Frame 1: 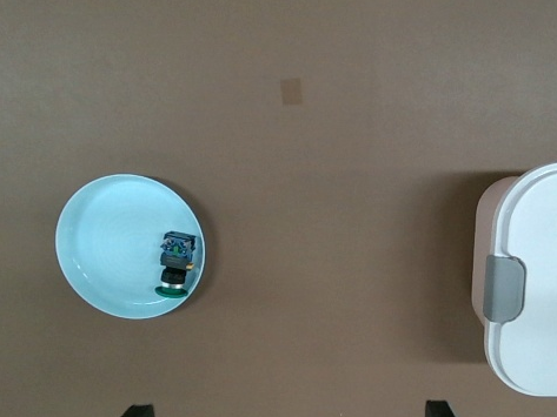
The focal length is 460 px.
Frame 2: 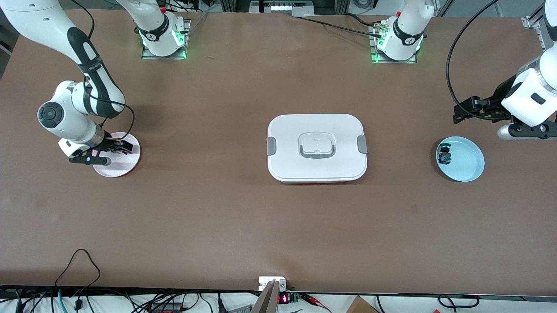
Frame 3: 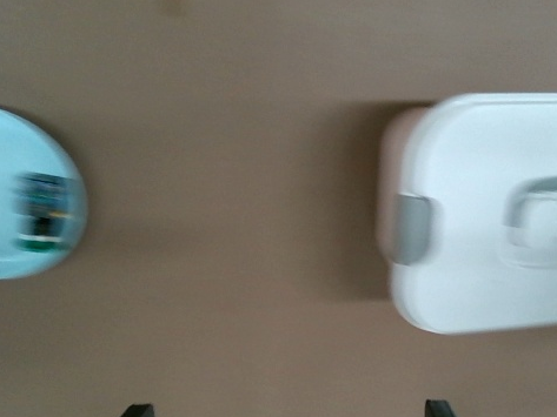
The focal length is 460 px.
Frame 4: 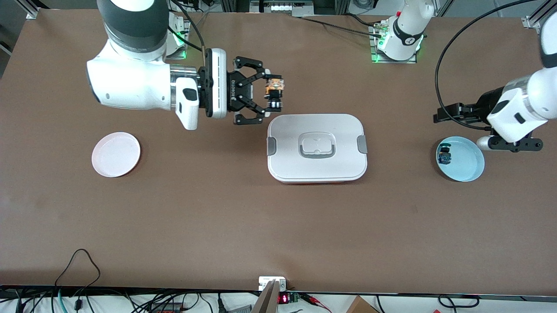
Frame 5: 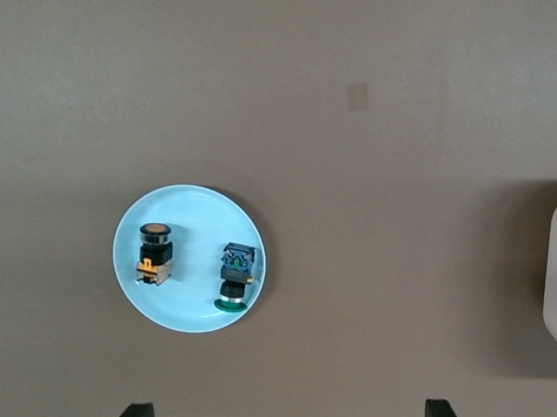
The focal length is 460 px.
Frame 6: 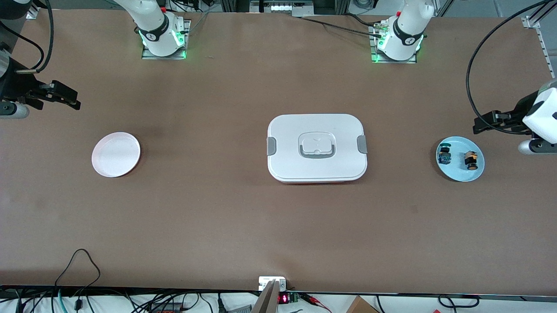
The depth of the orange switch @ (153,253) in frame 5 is 53.8 centimetres.
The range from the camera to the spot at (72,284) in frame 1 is 59.3 centimetres.
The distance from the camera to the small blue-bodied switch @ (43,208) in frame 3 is 48.8 centimetres.
